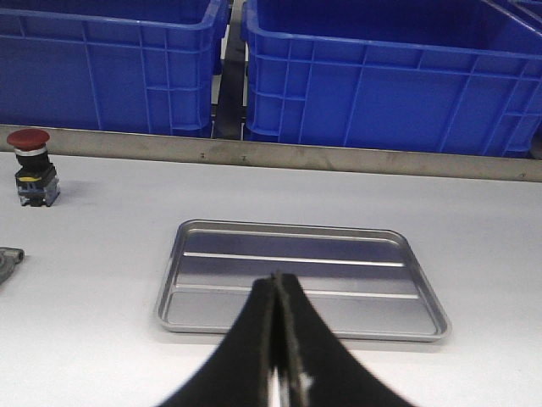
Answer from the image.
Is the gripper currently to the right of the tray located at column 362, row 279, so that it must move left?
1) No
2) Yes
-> 1)
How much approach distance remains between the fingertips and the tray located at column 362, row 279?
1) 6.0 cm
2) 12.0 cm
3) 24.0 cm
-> 3)
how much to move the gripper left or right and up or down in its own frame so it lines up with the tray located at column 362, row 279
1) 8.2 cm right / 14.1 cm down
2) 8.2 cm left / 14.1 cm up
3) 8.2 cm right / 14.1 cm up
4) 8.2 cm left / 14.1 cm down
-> 1)
